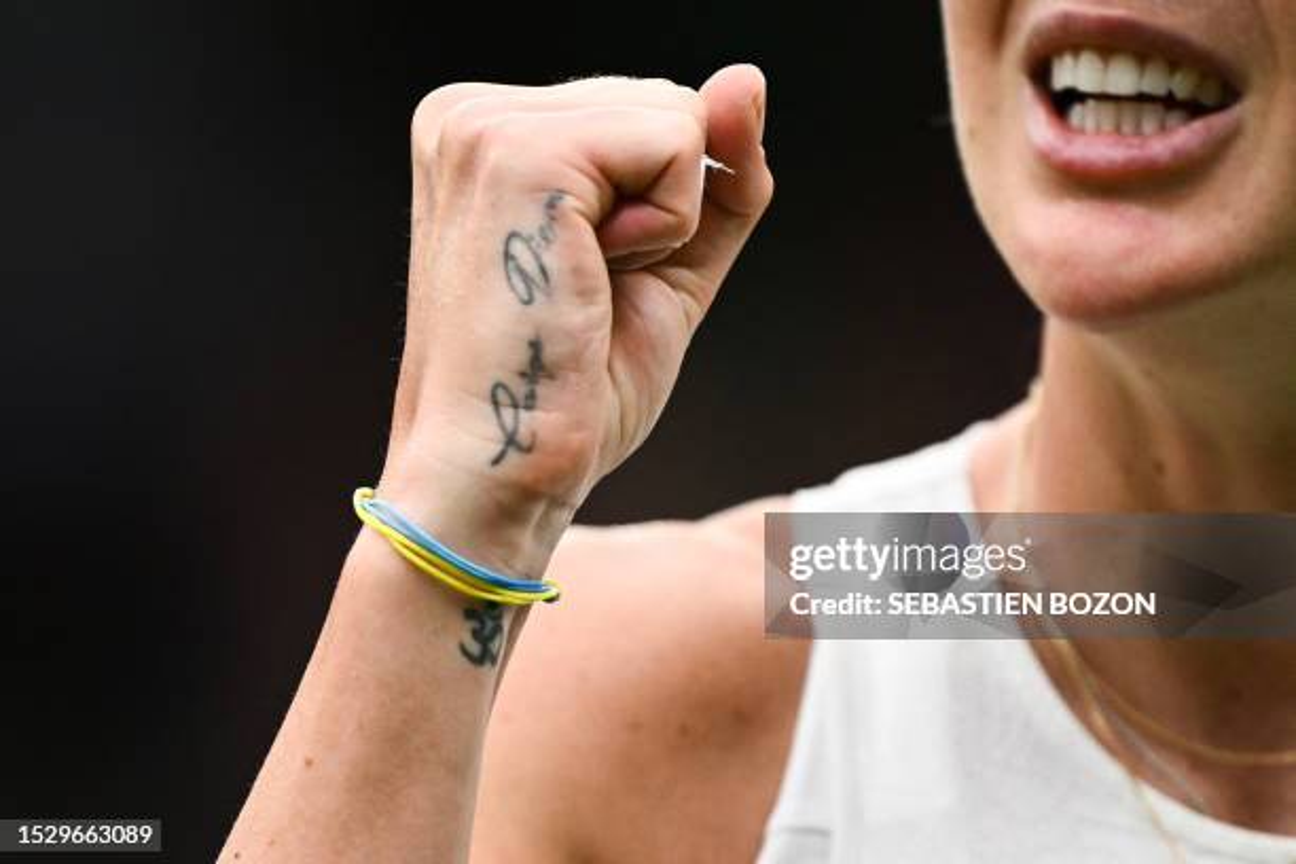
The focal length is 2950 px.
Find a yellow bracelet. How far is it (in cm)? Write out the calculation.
Position in the image: (447, 560)
Edges: (352, 505), (551, 602)
Apparent span = √((551 - 352)² + (602 - 505)²) = 221 px
Physical span ≈ 5.4 cm
Depth = focal length · physical span / apparent span = 2950 · 5.4 / 221 = 72.1 cm
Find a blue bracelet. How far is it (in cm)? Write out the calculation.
Position in the image: (445, 551)
Edges: (361, 505), (549, 591)
Apparent span = √((549 - 361)² + (591 - 505)²) = 207 px
Physical span ≈ 5.1 cm
Depth = focal length · physical span / apparent span = 2950 · 5.1 / 207 = 72.7 cm
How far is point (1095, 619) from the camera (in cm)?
86.6
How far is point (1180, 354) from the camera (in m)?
0.797
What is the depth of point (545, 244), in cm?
71.9
